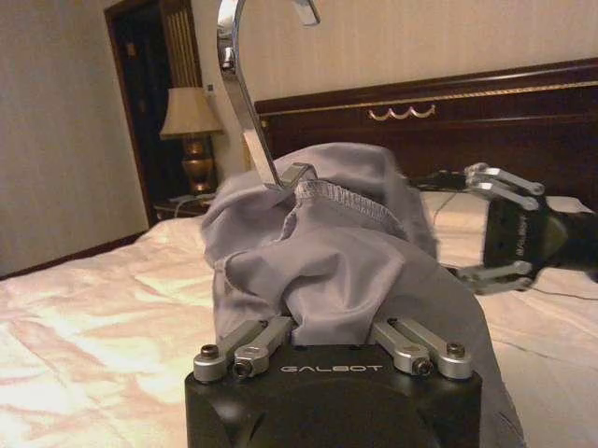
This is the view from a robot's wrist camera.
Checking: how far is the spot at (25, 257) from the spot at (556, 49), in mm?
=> It's about 3785 mm.
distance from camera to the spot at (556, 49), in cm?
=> Depth: 147.4 cm.
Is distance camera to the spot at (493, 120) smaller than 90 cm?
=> no
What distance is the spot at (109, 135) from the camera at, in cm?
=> 345.7 cm from the camera.
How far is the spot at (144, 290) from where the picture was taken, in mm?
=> 1153 mm from the camera.
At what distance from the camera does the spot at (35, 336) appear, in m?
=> Its depth is about 0.924 m.
